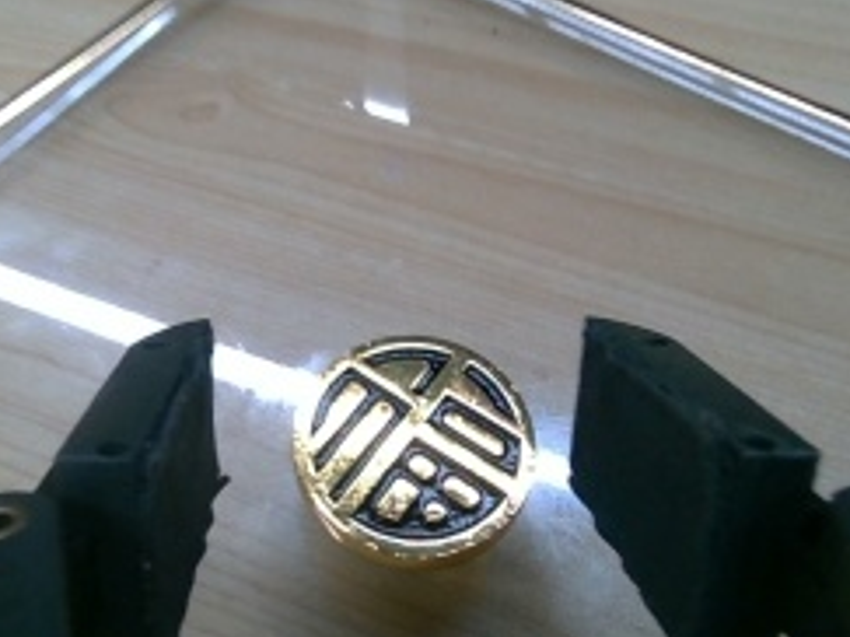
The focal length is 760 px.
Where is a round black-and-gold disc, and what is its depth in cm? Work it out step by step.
Location: (411, 446)
Edges: (295, 451), (533, 451)
Span in pixels = 533 − 295 = 238 px
Physical span ≈ 3.2 cm
Distance = focal length × physical span / span in pixels = 760 × 3.2 / 238 = 10.2 cm
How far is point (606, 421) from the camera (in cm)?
8.9
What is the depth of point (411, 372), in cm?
10.8
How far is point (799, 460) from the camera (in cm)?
6.6
